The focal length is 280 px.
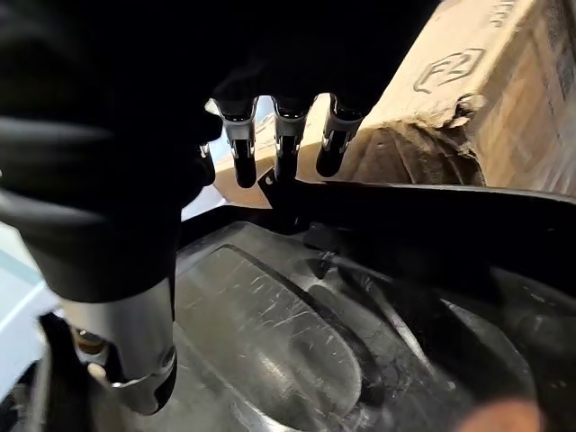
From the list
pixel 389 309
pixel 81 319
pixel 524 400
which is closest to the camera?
pixel 81 319

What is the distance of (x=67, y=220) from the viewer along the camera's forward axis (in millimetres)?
50

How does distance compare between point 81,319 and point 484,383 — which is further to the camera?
point 484,383

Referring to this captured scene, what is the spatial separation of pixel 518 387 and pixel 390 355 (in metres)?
0.044

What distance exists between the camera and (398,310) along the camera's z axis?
13.7cm

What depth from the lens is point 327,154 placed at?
142mm

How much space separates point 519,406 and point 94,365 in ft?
0.444

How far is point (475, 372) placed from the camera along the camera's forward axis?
0.357 ft

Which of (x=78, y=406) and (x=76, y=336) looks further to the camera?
(x=78, y=406)

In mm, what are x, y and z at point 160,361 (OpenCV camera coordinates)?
(-31, 36, 79)

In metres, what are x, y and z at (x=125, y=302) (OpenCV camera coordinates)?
(-0.034, 0.017, 0.065)

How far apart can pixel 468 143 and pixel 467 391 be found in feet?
0.376

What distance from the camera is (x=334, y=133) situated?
130 millimetres

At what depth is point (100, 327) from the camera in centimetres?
6.6

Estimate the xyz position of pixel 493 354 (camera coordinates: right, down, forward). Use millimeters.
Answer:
(84, 48, 109)

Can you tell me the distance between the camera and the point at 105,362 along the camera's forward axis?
0.234 ft

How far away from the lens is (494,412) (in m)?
0.099

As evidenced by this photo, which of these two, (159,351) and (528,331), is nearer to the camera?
(159,351)

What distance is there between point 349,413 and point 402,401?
0.022 meters

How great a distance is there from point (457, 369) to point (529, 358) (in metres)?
0.024

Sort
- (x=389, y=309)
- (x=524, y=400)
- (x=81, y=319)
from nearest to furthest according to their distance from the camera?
(x=81, y=319), (x=524, y=400), (x=389, y=309)

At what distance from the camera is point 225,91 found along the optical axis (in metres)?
0.082

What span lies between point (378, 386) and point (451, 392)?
1.05 inches
